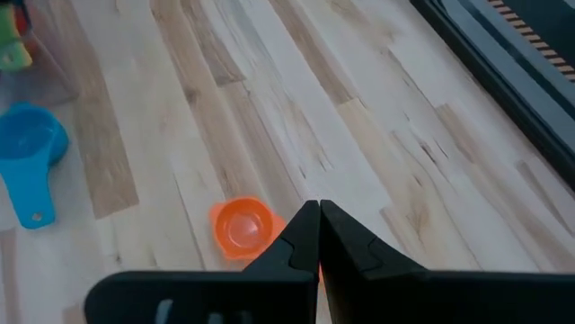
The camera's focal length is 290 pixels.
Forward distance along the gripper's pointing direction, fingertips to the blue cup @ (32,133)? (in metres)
Roughly 0.222 metres.
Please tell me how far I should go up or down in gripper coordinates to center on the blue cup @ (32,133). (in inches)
In the gripper's frame, the vertical correction needed to align with the blue cup @ (32,133) is 1.1 inches down.
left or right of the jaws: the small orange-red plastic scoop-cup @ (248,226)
Should be left.
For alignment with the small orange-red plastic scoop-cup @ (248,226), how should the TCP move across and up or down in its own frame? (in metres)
To line the gripper up with the small orange-red plastic scoop-cup @ (248,226) in its own frame, it should move 0.057 metres to the left and 0.114 metres down.
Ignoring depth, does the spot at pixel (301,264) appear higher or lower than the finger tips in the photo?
In the photo, the spot at pixel (301,264) appears lower than the finger tips.
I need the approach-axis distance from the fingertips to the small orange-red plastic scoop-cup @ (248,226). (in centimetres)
16.9 centimetres forward.
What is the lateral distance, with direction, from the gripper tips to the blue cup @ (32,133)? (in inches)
12.1 inches to the left to line up with the blue cup @ (32,133).
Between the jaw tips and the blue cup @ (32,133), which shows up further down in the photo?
In the photo, the jaw tips appear further down.
